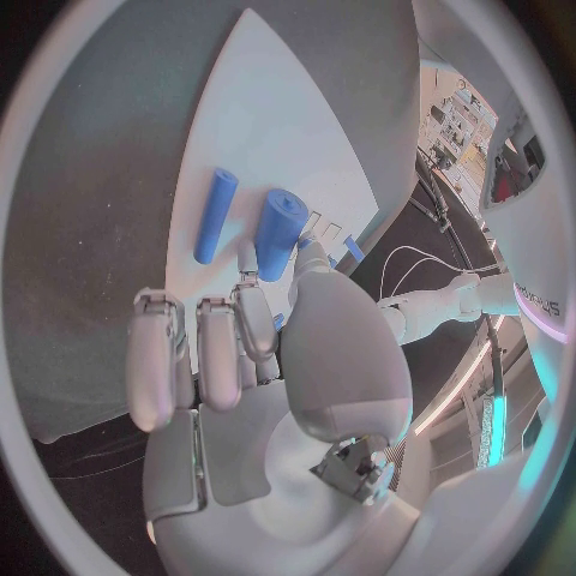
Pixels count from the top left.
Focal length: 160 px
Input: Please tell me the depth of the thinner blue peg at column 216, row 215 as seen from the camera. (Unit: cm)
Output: The camera is 8.3 cm from the thinner blue peg at column 216, row 215.
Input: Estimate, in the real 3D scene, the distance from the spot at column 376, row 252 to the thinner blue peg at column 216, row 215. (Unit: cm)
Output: Roughly 81.4 cm in a straight line.
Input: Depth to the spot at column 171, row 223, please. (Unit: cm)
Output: I'd say 8.2 cm.
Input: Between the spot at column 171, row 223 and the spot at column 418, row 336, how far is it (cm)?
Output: 53.1 cm or so.
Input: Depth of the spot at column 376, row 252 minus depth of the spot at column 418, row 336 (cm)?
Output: Estimated 37.1 cm.
